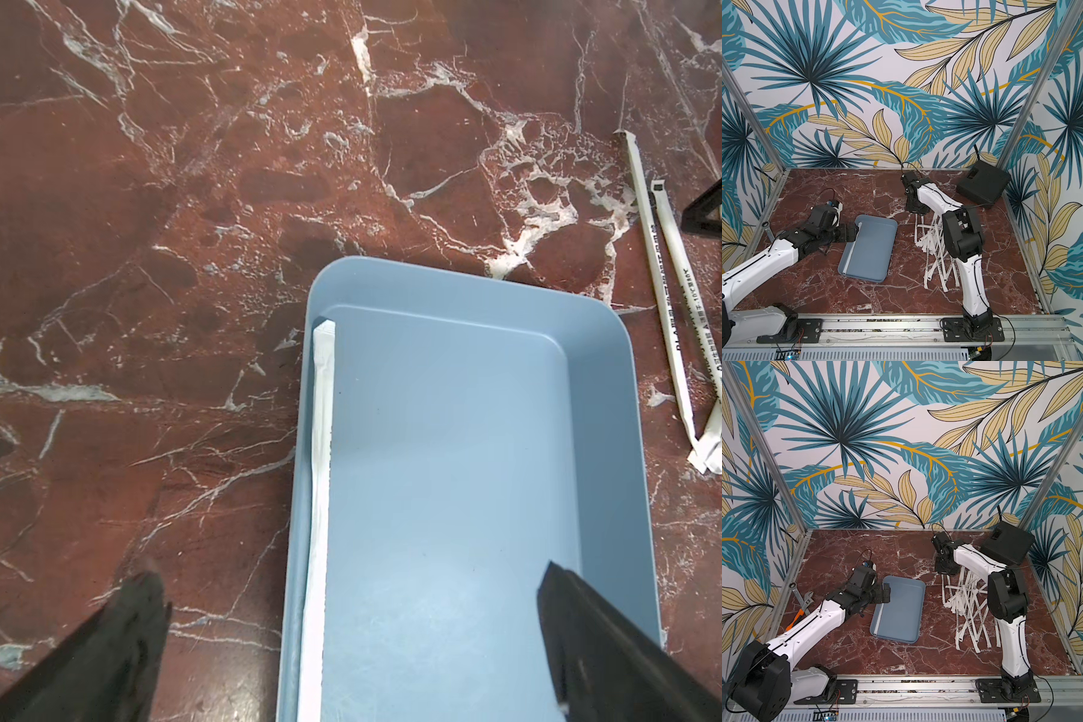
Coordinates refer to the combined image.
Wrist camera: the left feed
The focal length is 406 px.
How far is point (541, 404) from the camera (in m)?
0.25
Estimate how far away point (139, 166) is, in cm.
21.9
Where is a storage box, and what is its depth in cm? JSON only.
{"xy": [451, 439], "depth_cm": 22.9}
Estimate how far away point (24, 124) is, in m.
0.21
